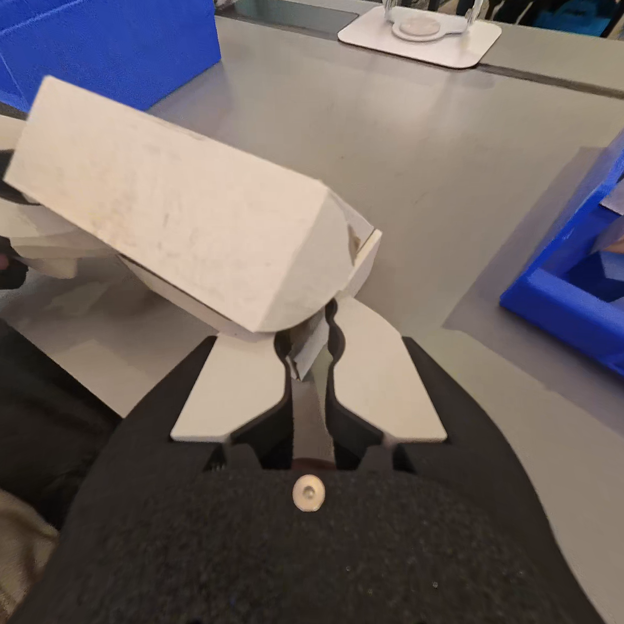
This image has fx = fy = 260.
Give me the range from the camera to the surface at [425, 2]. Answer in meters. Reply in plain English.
The z-distance from the camera to the surface at [425, 2] is 2.118 m.
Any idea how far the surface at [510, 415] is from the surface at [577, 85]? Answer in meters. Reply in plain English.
Taking depth into account, the surface at [510, 415] and the surface at [577, 85] are 0.461 m apart.
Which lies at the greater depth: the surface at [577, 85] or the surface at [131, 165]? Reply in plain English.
Looking at the surface at [577, 85] and the surface at [131, 165], the one further back is the surface at [577, 85].
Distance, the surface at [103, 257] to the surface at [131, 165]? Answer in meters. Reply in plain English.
The 3D distance between the surface at [103, 257] and the surface at [131, 165] comes to 0.185 m.
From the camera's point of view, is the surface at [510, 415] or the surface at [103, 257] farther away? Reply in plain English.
Of the surface at [103, 257] and the surface at [510, 415], the one sitting further away is the surface at [103, 257].
